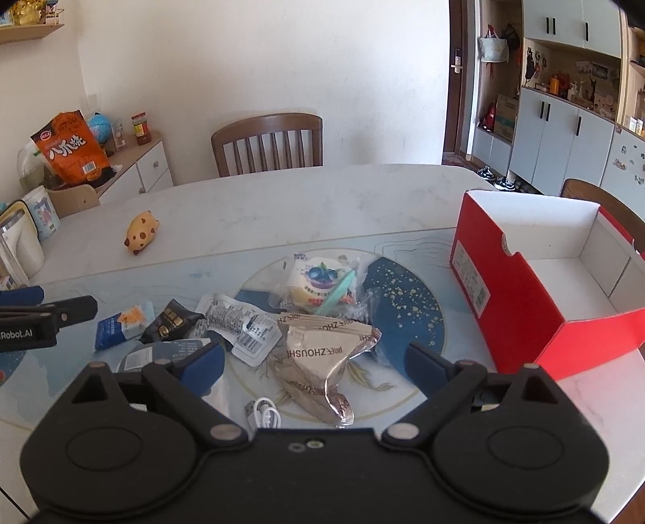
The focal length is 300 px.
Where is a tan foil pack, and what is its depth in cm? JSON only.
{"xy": [310, 366], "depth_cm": 23.0}
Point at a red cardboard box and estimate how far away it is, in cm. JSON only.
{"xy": [549, 273], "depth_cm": 34.8}
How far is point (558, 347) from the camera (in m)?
0.18
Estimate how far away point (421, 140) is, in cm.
125.2
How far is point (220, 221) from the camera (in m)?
0.50
